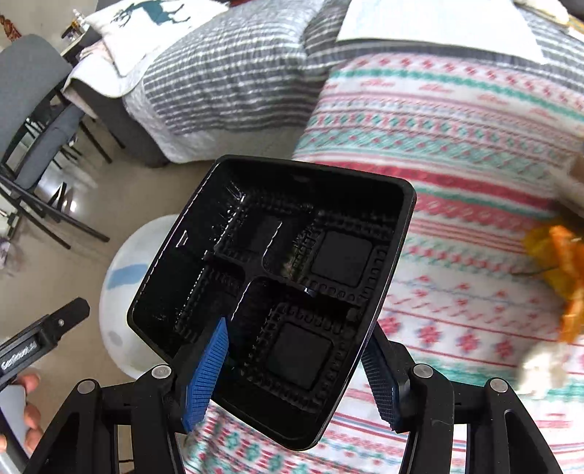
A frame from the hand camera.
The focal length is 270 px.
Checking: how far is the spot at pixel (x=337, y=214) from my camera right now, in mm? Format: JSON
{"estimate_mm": 118}
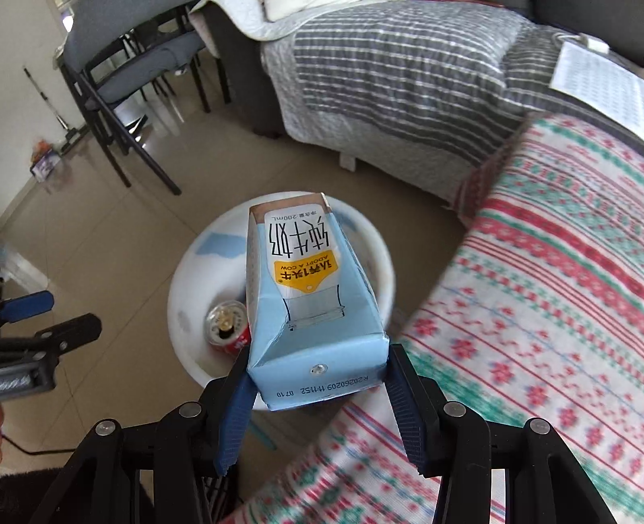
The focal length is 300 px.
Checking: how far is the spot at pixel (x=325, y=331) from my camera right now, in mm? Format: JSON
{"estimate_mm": 85}
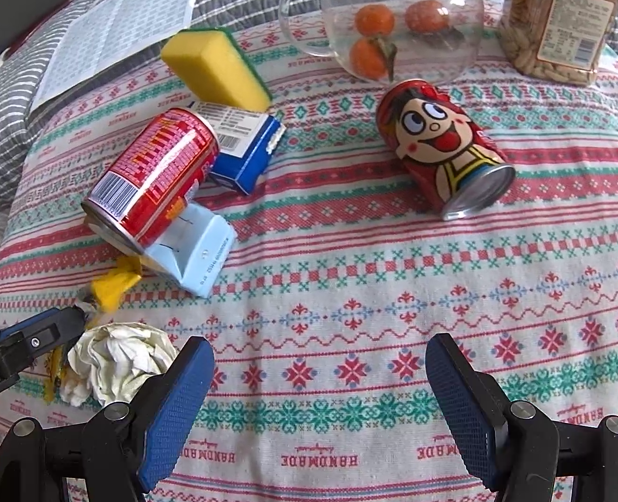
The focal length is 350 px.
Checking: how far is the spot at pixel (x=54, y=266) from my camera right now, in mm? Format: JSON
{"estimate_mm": 274}
